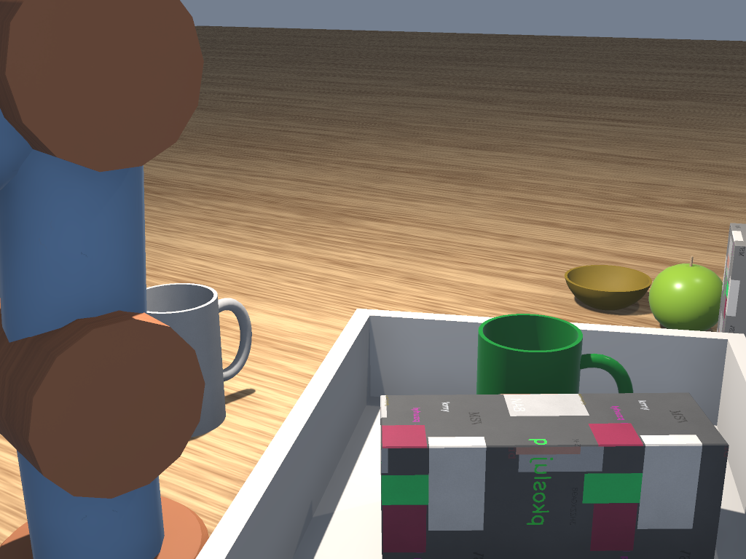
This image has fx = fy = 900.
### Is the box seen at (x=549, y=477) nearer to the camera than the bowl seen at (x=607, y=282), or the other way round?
box

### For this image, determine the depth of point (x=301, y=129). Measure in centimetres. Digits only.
206.6

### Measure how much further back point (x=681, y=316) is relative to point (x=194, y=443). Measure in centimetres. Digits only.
16.9

